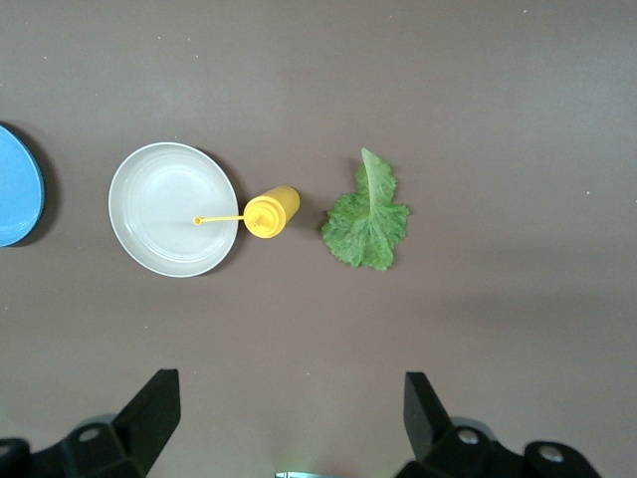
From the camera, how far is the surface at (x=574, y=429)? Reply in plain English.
Somewhere near 59.8 centimetres.
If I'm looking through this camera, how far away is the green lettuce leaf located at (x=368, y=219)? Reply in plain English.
Roughly 53.7 centimetres.
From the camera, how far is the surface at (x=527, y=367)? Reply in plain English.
It's about 58.3 centimetres away.
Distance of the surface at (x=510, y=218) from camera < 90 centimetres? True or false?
true
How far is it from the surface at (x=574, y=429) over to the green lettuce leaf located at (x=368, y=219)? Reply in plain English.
My estimate is 46.9 centimetres.
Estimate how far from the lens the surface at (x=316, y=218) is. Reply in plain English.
Roughly 56.5 centimetres from the viewpoint.
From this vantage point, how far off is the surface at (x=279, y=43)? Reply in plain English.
Approximately 51.6 centimetres.
